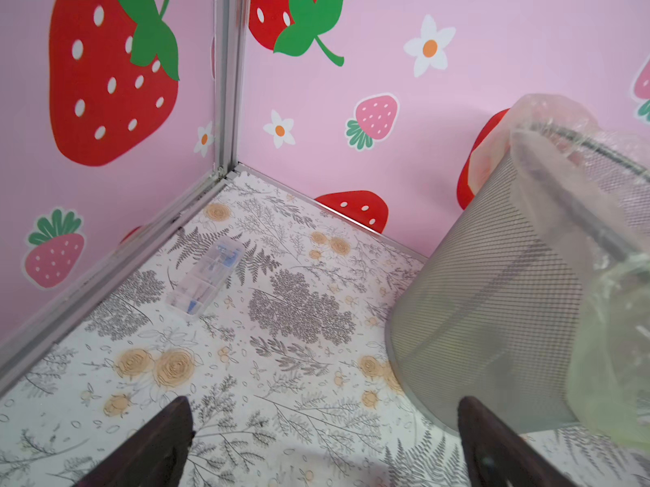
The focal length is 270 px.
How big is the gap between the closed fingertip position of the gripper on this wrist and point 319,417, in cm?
25.5

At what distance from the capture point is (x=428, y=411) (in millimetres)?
337

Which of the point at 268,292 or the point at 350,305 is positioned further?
the point at 350,305

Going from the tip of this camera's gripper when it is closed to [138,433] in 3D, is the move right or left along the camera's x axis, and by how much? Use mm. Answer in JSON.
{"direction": "left", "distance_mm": 52}

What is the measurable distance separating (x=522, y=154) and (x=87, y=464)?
42.8 centimetres

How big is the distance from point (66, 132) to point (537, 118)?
18.13 inches

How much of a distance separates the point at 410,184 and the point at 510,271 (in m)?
0.313

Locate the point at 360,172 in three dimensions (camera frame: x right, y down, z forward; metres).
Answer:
(0.068, -0.123, 0.520)

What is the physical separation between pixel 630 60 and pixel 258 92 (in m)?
0.508

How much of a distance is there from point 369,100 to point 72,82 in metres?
0.364

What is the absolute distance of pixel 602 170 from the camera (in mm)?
315

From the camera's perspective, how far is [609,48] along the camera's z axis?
13.09 inches

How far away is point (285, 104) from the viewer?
49.0 centimetres

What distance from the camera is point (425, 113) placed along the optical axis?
0.431m

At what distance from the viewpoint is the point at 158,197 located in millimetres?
444

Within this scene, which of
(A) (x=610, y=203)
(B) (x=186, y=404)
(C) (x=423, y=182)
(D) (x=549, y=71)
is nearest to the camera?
(B) (x=186, y=404)

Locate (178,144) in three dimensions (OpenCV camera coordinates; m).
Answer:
(-0.233, -0.147, 0.444)

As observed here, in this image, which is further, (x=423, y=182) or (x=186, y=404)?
(x=423, y=182)

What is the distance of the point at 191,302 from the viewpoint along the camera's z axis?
0.332 metres

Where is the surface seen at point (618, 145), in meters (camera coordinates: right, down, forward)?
(0.326, -0.102, 0.305)

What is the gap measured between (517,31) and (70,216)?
573mm

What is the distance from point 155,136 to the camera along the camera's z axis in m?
0.391

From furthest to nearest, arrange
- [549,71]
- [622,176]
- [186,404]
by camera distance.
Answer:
[549,71] > [622,176] > [186,404]

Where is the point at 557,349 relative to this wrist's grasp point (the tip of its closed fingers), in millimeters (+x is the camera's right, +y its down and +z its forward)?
(173, 19, 106)

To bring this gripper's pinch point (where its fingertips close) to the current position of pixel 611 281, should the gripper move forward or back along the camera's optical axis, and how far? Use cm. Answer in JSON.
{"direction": "forward", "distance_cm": 5.4}

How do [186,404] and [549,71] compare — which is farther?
[549,71]

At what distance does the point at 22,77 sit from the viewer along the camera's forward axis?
0.230m
